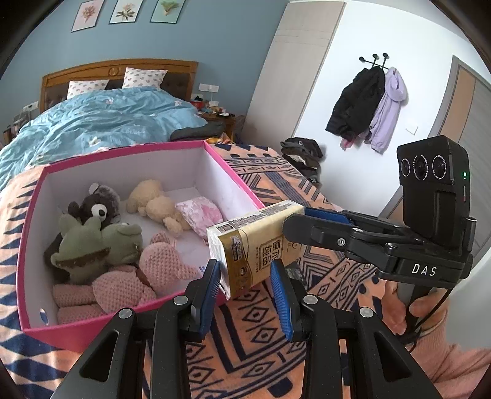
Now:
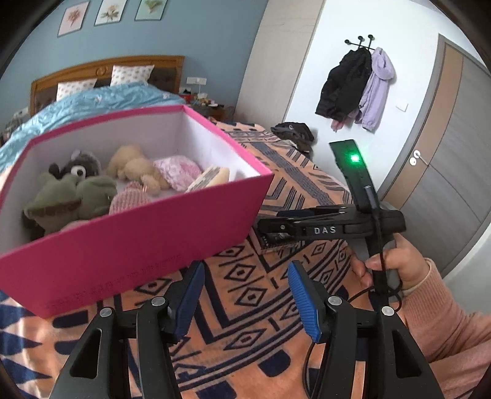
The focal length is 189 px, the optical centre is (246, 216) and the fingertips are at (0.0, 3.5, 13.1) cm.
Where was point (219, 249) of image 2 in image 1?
[239, 293]
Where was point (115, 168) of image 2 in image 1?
[136, 205]
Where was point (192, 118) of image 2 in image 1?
[212, 158]
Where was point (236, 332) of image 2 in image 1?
[251, 364]
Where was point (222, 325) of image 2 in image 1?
[240, 359]
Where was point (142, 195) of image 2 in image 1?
[173, 251]
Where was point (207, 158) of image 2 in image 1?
[228, 204]
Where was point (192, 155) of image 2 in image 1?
[212, 195]
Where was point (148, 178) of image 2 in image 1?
[171, 221]
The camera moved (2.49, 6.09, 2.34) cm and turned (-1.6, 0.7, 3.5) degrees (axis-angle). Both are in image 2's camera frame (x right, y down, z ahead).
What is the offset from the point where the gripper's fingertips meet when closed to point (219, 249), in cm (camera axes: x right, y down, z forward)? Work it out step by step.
Same point in image 1: (239, 293)
Lens distortion: too large to triangulate
Depth ≈ 22.0 cm
Right of the camera = (x - centre x) * depth / focal length = (219 - 246) * 22.0 / 189 = -3.1 cm
Down from the camera = (y - centre y) * depth / focal length = (249 - 216) * 22.0 / 189 = 3.8 cm
Offset = (right, down, depth) - fingertips = (-3.1, 3.8, 22.0) - (0.0, 3.5, 13.1) = (-3.1, 0.3, 8.9) cm
Between the fingers? no
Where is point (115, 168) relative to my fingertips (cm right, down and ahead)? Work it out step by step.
Same point in image 1: (136, 205)
Lens distortion: too large to triangulate
Depth ≈ 24.1 cm
Right of the camera ≈ -20.8 cm
Down from the camera ≈ -7.5 cm
Offset = (right, down, depth) - fingertips = (-20.8, -7.5, 24.1) - (0.0, 3.5, 13.1) = (-20.8, -11.0, 11.0) cm
Between the fingers? no
